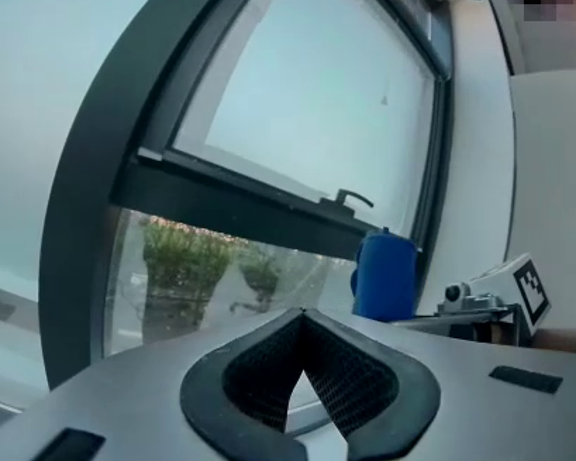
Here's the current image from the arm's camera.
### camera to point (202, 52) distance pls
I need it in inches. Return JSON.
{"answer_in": 9.8}

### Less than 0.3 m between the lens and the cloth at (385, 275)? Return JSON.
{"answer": true}

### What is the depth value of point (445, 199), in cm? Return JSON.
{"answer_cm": 71.4}

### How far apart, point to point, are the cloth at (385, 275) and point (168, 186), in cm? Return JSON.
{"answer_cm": 30.5}

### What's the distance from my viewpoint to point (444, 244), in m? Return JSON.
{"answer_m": 0.697}

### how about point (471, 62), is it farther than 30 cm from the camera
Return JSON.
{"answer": true}

